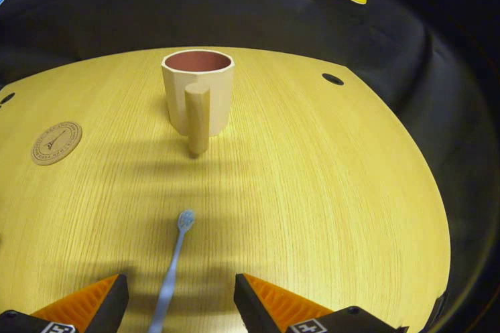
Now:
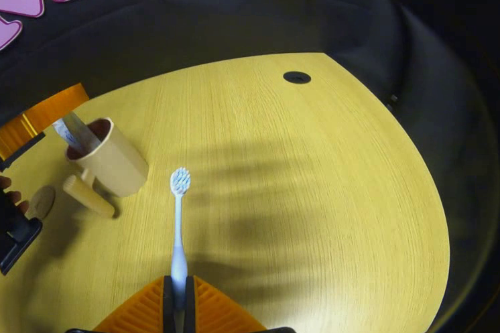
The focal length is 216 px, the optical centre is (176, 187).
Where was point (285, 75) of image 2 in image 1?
[323, 75]
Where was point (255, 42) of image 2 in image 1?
[299, 43]
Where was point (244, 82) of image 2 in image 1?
[291, 71]
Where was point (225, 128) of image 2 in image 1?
[290, 99]
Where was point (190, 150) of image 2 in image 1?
[265, 108]
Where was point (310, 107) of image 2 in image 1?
[347, 102]
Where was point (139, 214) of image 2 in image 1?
[228, 156]
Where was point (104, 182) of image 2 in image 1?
[200, 111]
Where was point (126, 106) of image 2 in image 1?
hidden
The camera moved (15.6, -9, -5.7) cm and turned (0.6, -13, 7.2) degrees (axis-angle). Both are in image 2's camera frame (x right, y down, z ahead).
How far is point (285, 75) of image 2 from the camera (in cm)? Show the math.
Match in image 1: (323, 75)
Lens distortion: too large to triangulate
Depth by eye ≈ 32.6 cm
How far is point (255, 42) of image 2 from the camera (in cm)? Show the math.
Match in image 1: (299, 43)
Lens distortion: too large to triangulate
Depth by eye ≈ 34.2 cm
